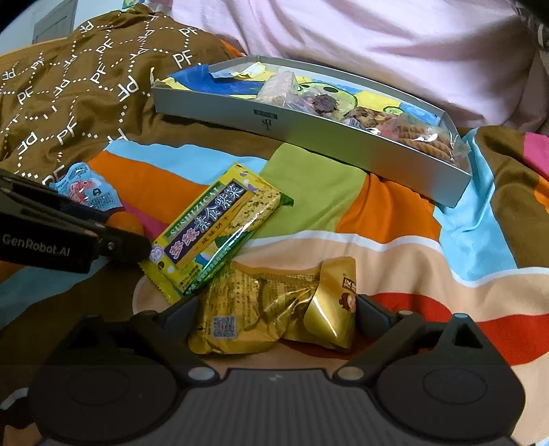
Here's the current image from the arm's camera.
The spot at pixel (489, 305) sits 119 millimetres from the camera.
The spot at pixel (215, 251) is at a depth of 154 millimetres.
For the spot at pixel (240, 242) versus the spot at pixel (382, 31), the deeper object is the spot at pixel (382, 31).
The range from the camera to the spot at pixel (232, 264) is 158 millimetres.
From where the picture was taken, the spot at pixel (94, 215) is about 153 millimetres away.
